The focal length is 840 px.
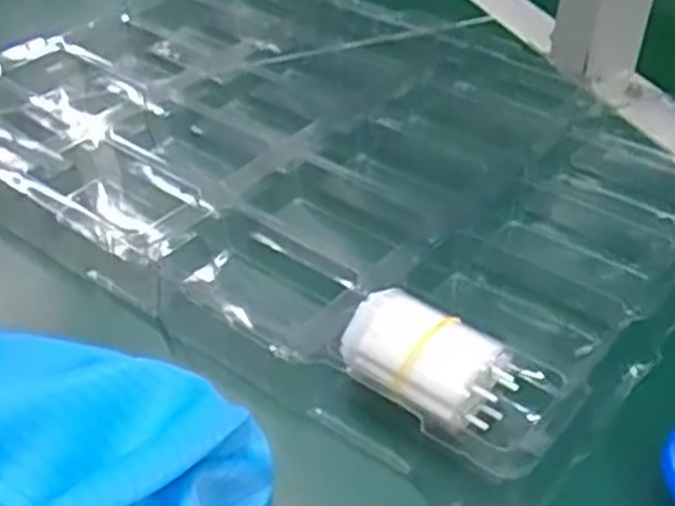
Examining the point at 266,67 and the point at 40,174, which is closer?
the point at 40,174

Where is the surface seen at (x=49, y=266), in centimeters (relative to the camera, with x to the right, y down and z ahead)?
(-14.4, 0.7, 42.0)

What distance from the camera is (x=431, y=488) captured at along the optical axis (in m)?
0.307

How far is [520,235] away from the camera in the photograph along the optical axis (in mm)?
430

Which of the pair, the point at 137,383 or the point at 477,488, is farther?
the point at 477,488

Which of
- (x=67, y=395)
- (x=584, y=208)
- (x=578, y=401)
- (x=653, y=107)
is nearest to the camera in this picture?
(x=67, y=395)

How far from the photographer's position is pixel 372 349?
330 mm

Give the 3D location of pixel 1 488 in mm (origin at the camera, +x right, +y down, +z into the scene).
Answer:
(-88, 62, 218)

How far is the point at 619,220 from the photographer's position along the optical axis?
0.454 metres

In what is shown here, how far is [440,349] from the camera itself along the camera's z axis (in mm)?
322

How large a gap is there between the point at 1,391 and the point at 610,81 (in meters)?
0.438

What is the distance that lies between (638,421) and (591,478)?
0.038 meters

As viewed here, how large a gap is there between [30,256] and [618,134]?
33.7cm

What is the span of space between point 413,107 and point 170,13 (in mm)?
198

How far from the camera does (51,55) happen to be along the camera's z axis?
540 millimetres

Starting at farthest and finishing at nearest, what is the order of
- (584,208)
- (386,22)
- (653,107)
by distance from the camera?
(386,22) → (653,107) → (584,208)

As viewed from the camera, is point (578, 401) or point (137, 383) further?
point (578, 401)

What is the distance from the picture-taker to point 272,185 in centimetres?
44.9

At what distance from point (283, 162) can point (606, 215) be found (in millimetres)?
177

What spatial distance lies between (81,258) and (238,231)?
0.260 ft

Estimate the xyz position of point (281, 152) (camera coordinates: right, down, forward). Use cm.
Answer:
(-3.0, -5.4, 45.5)

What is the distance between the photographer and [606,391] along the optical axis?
1.126 ft

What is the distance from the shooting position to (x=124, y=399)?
0.252 metres
